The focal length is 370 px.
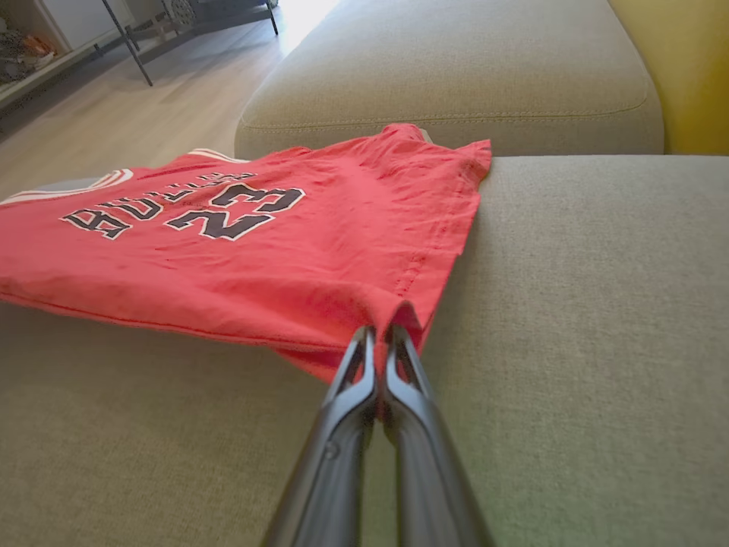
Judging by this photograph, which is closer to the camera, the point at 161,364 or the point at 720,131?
the point at 161,364

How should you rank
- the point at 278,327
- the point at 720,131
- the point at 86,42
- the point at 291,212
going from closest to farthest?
the point at 278,327 → the point at 291,212 → the point at 720,131 → the point at 86,42

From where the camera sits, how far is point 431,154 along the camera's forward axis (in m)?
0.297

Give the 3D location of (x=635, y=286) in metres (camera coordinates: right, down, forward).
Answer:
(0.141, 0.006, 0.190)

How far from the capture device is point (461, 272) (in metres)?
0.217

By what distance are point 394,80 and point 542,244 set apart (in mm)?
365

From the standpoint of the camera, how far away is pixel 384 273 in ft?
0.603

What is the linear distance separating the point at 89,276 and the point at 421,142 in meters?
0.243

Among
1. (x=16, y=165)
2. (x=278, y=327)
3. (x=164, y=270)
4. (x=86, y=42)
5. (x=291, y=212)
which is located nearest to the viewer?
(x=278, y=327)

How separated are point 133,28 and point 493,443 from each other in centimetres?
327.8

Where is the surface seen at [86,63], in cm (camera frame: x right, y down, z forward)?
(-179.1, -135.2, 249.8)

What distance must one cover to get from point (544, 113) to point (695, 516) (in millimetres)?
423

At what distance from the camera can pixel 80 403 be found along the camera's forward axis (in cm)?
20.3

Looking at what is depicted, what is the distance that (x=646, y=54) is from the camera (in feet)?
1.707

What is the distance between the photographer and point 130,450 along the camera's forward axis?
0.178m

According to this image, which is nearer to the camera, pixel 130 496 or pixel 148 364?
pixel 130 496

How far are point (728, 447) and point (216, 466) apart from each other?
0.695ft

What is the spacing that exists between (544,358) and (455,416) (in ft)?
0.169

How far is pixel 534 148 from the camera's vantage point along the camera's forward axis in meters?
0.444

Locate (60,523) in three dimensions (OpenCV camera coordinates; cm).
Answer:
(-14.0, 11.4, 16.1)

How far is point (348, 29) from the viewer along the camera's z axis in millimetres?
680

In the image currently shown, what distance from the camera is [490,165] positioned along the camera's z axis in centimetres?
30.2
